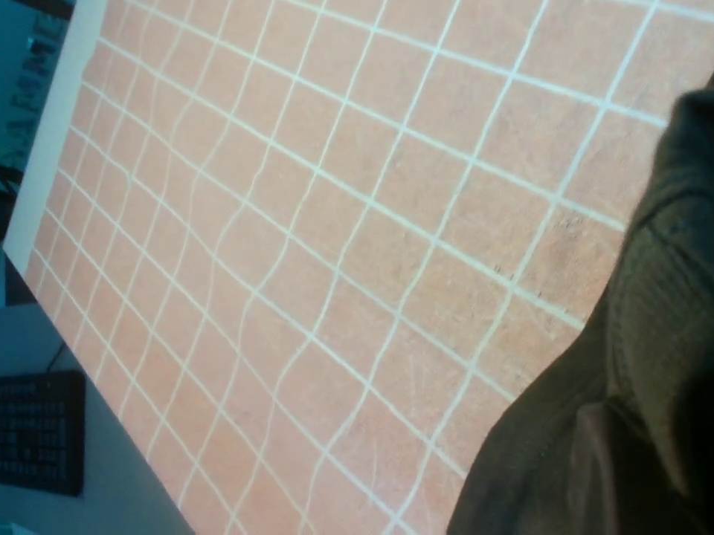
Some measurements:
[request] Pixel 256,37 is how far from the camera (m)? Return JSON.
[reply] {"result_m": 0.444}
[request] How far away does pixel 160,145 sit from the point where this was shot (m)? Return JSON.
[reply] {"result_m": 0.521}
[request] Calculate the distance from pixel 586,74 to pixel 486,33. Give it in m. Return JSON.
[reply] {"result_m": 0.060}
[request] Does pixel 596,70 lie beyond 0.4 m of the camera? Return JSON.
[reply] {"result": false}
